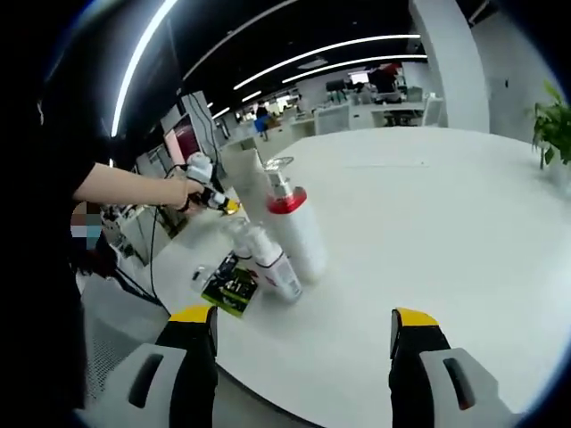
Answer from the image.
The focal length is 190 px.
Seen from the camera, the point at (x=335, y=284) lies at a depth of 23.9 centimetres.
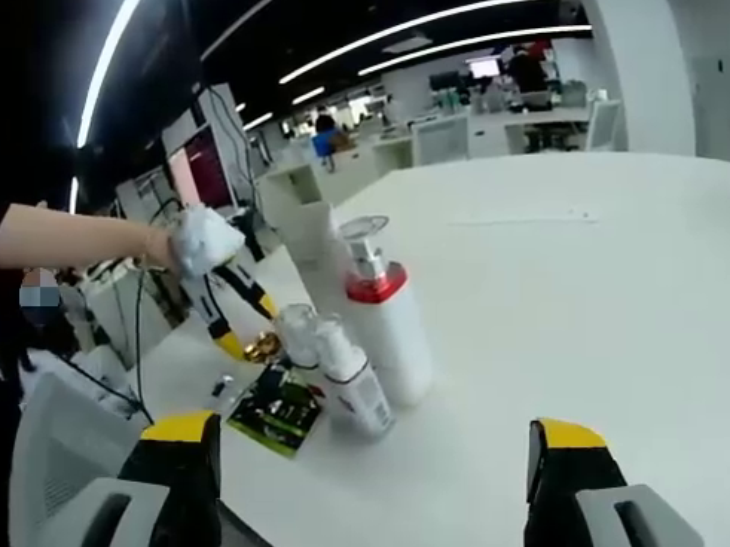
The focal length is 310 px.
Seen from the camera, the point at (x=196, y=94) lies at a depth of 49.9 centimetres.
